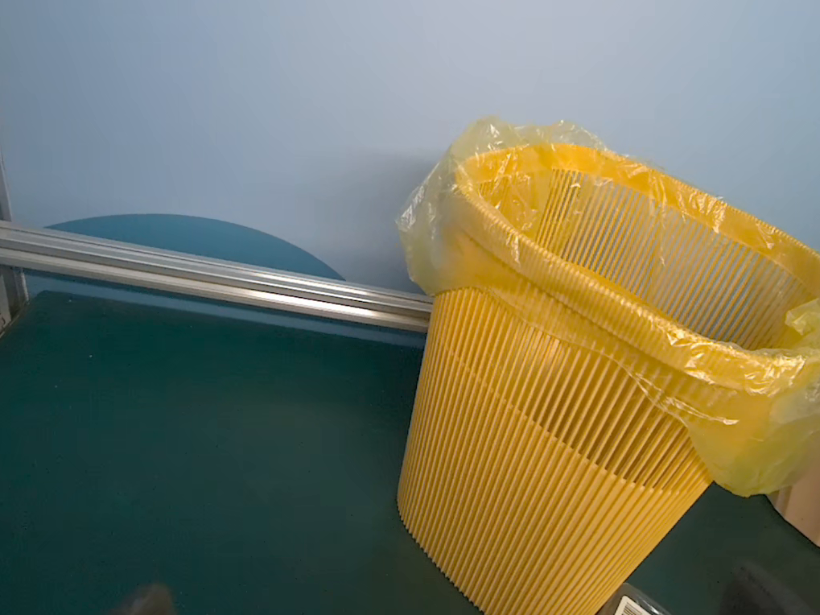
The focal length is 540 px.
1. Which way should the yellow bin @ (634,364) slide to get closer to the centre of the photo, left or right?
Left.
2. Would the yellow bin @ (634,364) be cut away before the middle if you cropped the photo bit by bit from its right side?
Yes.
